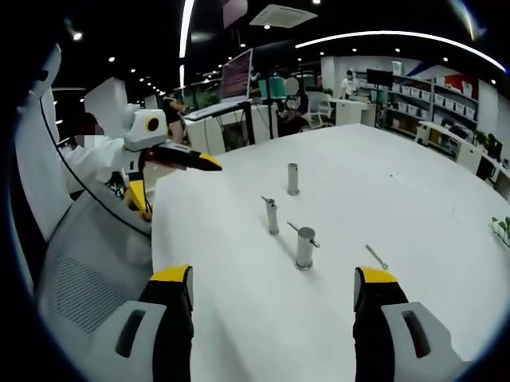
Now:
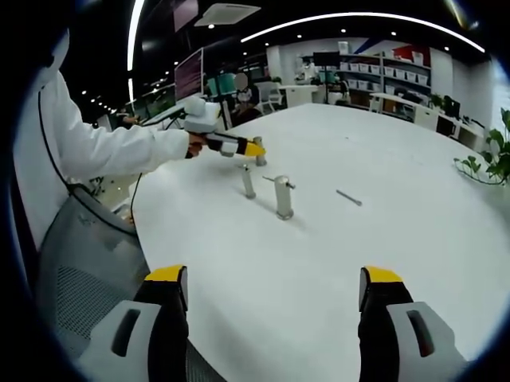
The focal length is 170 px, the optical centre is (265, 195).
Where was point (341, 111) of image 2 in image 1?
[387, 139]
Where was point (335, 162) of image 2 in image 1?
[373, 207]
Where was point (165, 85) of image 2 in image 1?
[217, 78]
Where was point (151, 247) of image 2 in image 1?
[160, 257]
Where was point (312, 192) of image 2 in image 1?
[339, 243]
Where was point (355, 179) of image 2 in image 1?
[389, 234]
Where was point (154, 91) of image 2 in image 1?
[206, 81]
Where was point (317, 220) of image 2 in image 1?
[334, 279]
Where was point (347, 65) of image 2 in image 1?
[399, 87]
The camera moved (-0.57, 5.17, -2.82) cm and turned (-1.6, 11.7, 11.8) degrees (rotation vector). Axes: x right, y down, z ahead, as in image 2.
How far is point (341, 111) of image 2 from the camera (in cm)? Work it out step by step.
Same point in image 1: (387, 139)
Lens distortion: too large to triangulate
Depth ≈ 77.5 cm
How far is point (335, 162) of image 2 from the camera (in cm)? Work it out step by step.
Same point in image 1: (373, 207)
Lens distortion: too large to triangulate
Depth ≈ 35.6 cm
